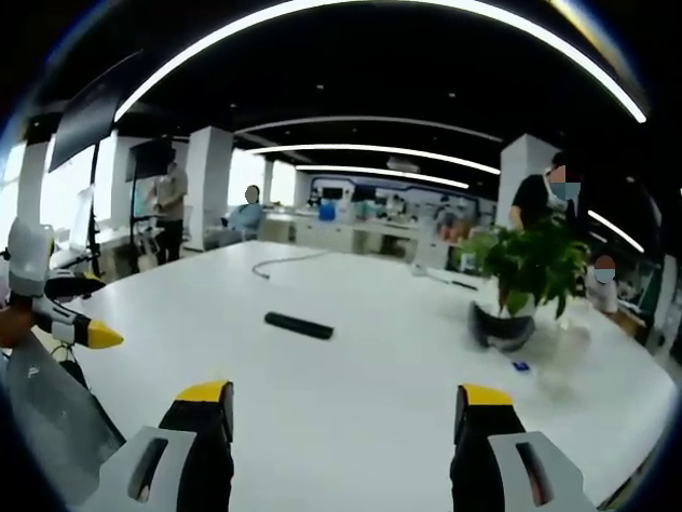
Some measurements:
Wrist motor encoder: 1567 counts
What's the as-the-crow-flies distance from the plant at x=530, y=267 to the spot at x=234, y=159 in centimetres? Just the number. 525.7
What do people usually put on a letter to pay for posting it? A postage stamp
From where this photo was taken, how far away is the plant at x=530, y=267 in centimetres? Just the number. 35.8
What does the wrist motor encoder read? 1567 counts
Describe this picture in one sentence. A wide, curved view of a bright indoor workspace shows a large white table with a few items on it, gripper jaws with yellow tips at the bottom, and several people in the background.
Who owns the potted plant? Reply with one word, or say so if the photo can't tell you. Unknown
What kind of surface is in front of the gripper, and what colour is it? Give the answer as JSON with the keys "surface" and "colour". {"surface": "table", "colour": "white"}
